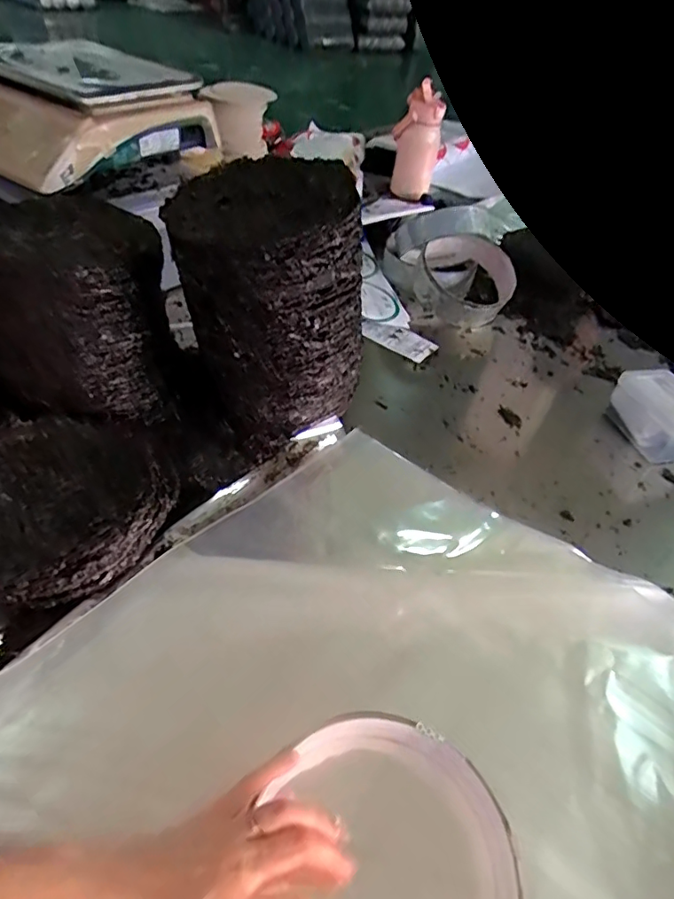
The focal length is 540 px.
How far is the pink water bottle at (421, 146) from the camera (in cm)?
130.2
